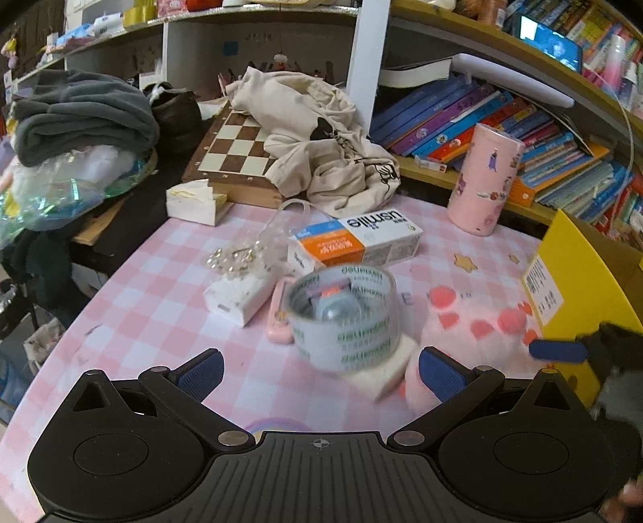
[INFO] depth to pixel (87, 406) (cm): 6.4
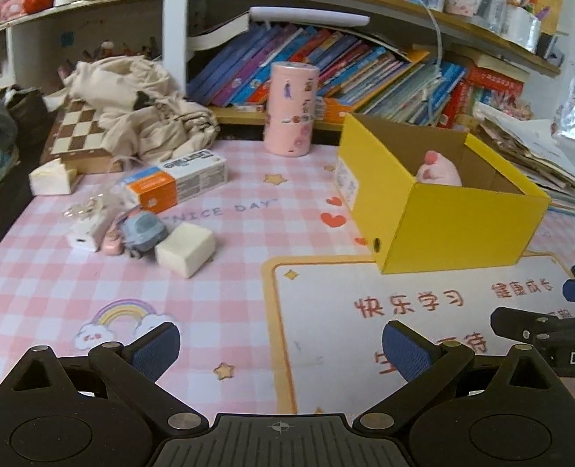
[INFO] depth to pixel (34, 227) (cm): 35.7
